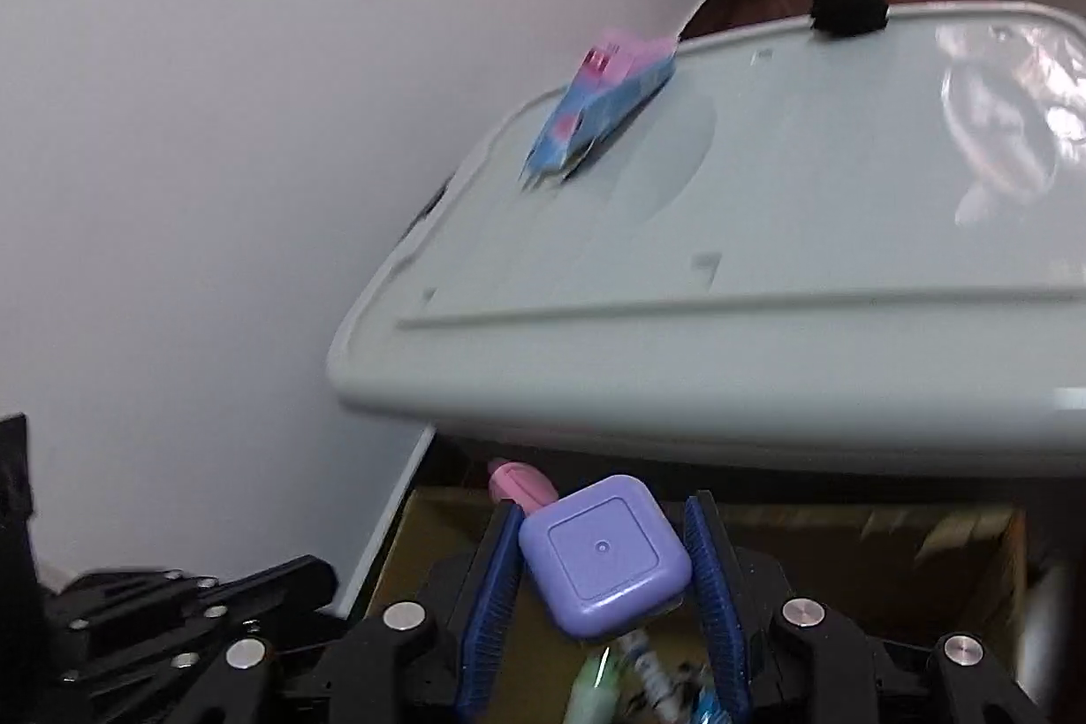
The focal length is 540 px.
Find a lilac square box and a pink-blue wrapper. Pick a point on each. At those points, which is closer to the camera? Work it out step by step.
Lilac square box: at (606, 565), depth ≈ 10.3 cm
Pink-blue wrapper: at (593, 110), depth ≈ 39.5 cm
Depths: 10.3 < 39.5
Closer to the camera: lilac square box
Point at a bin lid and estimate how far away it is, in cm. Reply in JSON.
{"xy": [867, 229], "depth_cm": 24.2}
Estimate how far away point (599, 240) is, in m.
0.339
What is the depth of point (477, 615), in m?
0.080
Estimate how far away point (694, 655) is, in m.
0.473
